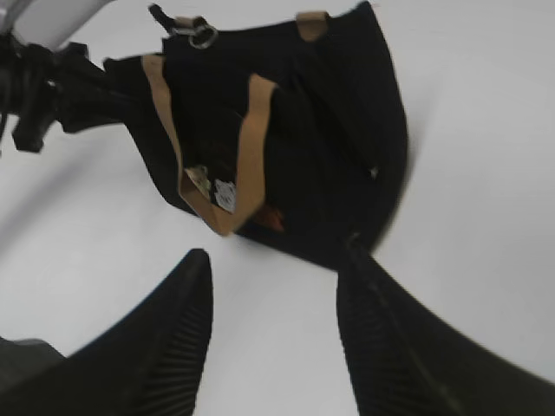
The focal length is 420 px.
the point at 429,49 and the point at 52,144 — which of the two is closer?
the point at 429,49

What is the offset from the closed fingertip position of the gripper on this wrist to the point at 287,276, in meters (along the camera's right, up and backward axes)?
(0.009, -0.059, -0.301)

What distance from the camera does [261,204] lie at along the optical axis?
383mm

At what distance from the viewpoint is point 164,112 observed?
1.299 feet

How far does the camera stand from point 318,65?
1.040 feet

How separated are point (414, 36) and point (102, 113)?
0.409 metres

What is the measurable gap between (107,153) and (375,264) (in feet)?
1.978

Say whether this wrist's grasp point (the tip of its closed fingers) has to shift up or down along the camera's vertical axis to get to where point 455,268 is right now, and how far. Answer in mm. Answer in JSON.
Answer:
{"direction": "down", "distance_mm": 41}

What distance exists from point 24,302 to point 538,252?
21.53 inches

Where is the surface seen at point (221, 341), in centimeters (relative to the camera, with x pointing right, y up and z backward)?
(-5.5, -14.2, -40.4)

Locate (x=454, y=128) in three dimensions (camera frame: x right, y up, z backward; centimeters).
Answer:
(19.1, 6.9, -46.6)

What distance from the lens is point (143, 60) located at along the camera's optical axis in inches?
15.21

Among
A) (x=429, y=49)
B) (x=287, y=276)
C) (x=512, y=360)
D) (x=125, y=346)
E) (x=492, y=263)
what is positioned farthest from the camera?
(x=429, y=49)

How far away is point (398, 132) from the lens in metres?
0.397

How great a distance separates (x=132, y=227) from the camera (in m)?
0.528

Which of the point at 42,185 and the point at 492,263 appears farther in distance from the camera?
the point at 42,185

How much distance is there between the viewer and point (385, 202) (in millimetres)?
412

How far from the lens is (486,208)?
400 millimetres

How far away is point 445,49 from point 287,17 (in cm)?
27.7

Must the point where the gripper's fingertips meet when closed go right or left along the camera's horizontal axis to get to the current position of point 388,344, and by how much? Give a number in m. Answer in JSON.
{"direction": "right", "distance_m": 0.021}

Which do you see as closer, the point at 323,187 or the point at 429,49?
the point at 323,187

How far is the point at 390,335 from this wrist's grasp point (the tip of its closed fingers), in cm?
4.8

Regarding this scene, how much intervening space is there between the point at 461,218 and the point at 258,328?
21.6cm

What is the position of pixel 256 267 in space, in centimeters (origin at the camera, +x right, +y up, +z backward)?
(-2.4, -7.8, -44.0)

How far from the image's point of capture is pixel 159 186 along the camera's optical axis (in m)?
0.509

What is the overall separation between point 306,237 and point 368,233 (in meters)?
0.063

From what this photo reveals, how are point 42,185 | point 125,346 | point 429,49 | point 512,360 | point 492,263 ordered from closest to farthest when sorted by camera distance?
point 125,346, point 512,360, point 492,263, point 429,49, point 42,185
